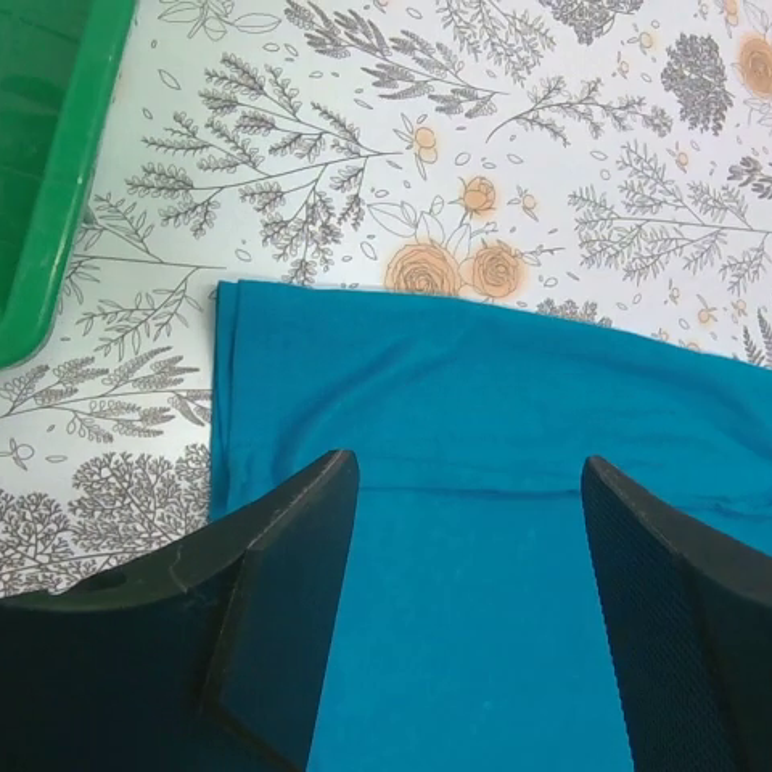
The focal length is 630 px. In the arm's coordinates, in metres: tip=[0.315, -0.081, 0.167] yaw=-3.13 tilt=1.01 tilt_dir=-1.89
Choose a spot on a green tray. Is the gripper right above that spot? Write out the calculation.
Green tray: at (44, 57)
Spot straight below the gripper: (314, 445)
Offset right in the picture: about -0.107 m
Offset up in the picture: about 0.149 m
Picture right, in the arm's axes = (cos(yaw), sin(yaw)) = (cos(-3.13), sin(-3.13)) = (-1.000, -0.012)
Picture up, in the arm's axes = (-sin(yaw), cos(yaw)) = (0.012, -1.000)
Move = offset right * picture right + offset up * picture up = -0.107 * (-1.000, -0.012) + 0.149 * (0.012, -1.000) = (0.109, -0.148) m
Target = tip + move = (0.315, -0.081) + (0.109, -0.148) = (0.424, -0.229) m
Length of the move = sqrt(0.109^2 + (-0.148)^2) = 0.184 m
Lined up (within 0.02 m)? 0.184 >= 0.02, so no
